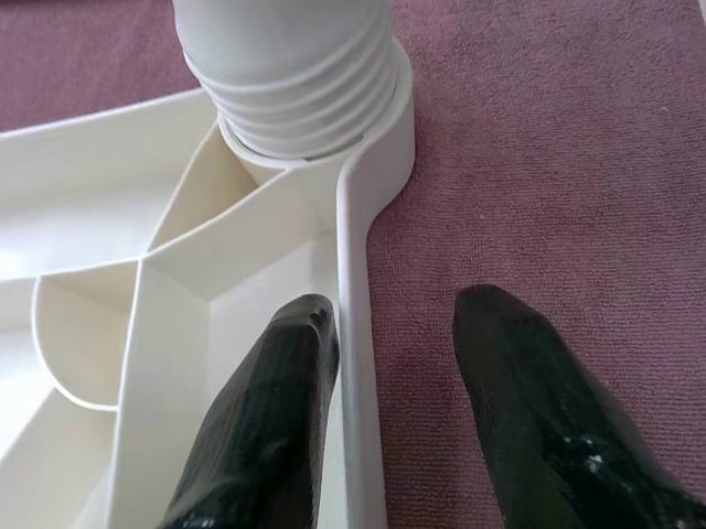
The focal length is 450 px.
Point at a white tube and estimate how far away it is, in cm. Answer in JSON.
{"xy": [298, 76], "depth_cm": 9.4}
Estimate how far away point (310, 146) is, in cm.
11.0
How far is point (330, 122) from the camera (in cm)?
10.5
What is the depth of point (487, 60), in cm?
15.4
